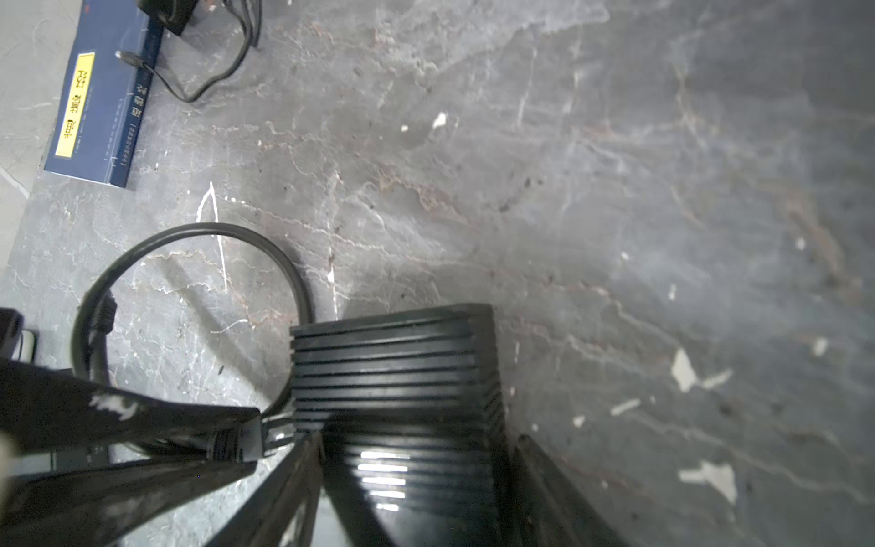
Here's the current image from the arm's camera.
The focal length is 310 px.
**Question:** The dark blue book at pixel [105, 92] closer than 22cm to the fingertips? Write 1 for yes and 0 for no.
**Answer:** 0

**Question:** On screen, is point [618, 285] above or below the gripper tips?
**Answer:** above

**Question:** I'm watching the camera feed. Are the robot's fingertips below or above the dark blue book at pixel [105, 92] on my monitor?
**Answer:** below

